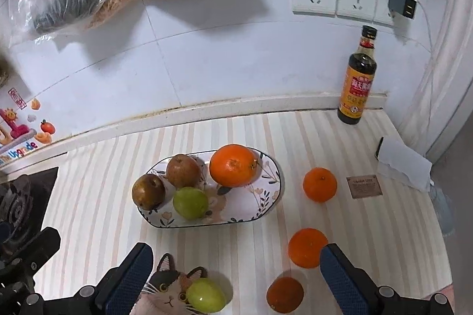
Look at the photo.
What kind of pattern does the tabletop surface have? It has pale stripes in cream and beige tones.
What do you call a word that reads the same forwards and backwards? A palindrome
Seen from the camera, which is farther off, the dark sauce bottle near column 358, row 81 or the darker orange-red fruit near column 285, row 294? the dark sauce bottle
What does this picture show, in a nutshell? It shows a robot-style gripper over a striped kitchen counter with fruit, a plate and a bottle.
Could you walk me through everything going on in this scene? A striped counter stands against a pale tiled wall, with a patterned oval plate of mixed fruit on it and more fruit lying loose around it. A dark bottle with a yellow and red label stands near the wall, and a black stove-like surface is partly visible at the left. Black gripper fingers reach in from the bottom edge.
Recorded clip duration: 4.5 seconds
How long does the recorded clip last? 4.5 seconds
